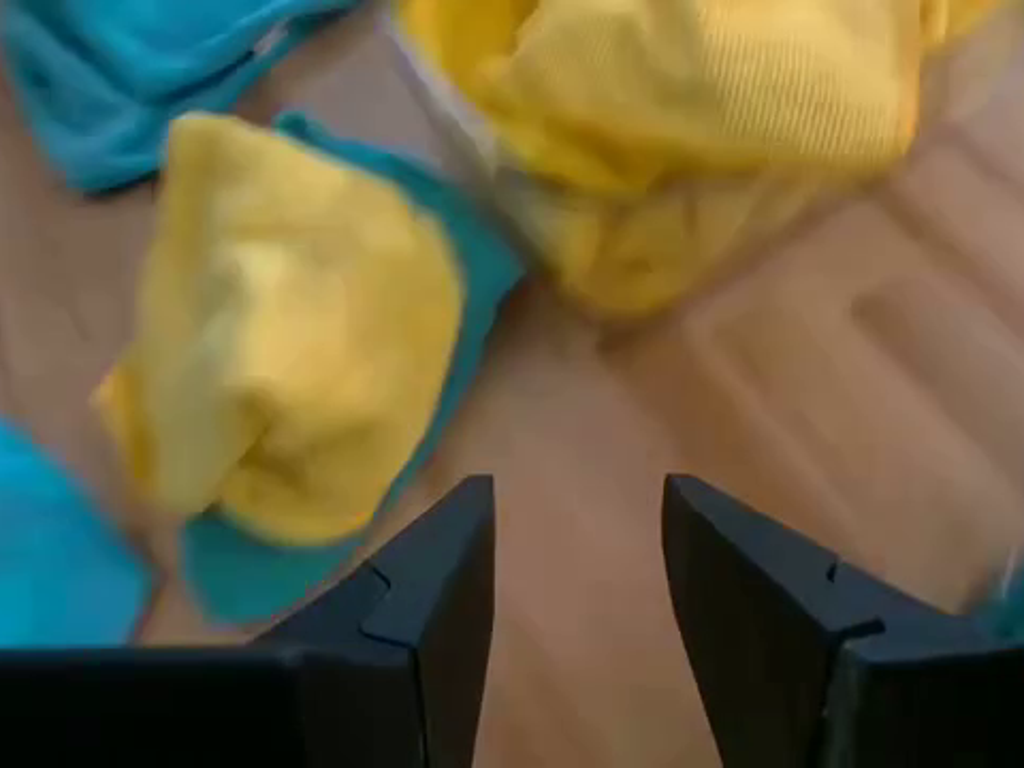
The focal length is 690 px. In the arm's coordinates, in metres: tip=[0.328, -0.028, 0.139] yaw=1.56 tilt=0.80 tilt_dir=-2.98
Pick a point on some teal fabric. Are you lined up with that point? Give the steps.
Teal fabric: at (118, 62)
Going straight down, the gripper lands at: (623, 612)
Offset right in the image ≈ -0.237 m
Offset up in the image ≈ 0.264 m
Image right, in the arm's axes = (cos(yaw), sin(yaw)) = (cos(1.56), sin(1.56)) = (0.011, 1.000)
Image up, in the arm's axes = (-sin(yaw), cos(yaw)) = (-1.000, 0.011)
Move = offset right × image right + offset up × image up = -0.237 × (0.011, 1.000) + 0.264 × (-1.000, 0.011) = (-0.267, -0.234) m
Target = tip + move = (0.328, -0.028) + (-0.267, -0.234) = (0.061, -0.262) m
Distance to move = √((-0.267)² + (-0.234)²) = 0.355 m
Lined up (within 0.02 m)? 0.355 ≥ 0.02, so no
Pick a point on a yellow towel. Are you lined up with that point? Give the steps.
Yellow towel: at (276, 382)
Going straight down, the gripper lands at: (623, 612)
Offset right in the image ≈ -0.098 m
Offset up in the image ≈ 0.059 m
Image right, in the arm's axes = (cos(yaw), sin(yaw)) = (cos(1.56), sin(1.56)) = (0.011, 1.000)
Image up, in the arm's axes = (-sin(yaw), cos(yaw)) = (-1.000, 0.011)
Move = offset right × image right + offset up × image up = -0.098 × (0.011, 1.000) + 0.059 × (-1.000, 0.011) = (-0.060, -0.097) m
Target = tip + move = (0.328, -0.028) + (-0.060, -0.097) = (0.268, -0.125) m
Distance to move = √((-0.060)² + (-0.097)²) = 0.114 m
Lined up (within 0.02 m)? 0.114 ≥ 0.02, so no
